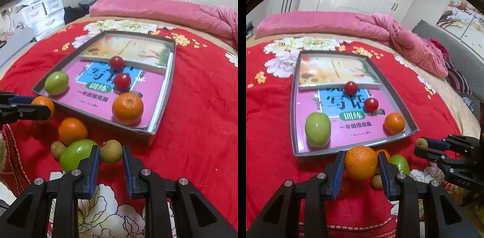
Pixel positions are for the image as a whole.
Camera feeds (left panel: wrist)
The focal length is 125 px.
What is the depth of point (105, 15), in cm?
60.4
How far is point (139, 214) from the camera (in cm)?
10.2
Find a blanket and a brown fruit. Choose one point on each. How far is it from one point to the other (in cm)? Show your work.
Blanket: at (203, 116), depth ≈ 15.9 cm
Brown fruit: at (111, 151), depth ≈ 10.6 cm
Difference across the image ≈ 15.1 cm
Depth difference = 15.9 - 10.6 = 5.3 cm
Total distance = √(difference across the image² + depth difference²) = √(15.1² + 5.3²) = 16.0 cm
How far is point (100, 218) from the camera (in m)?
0.109
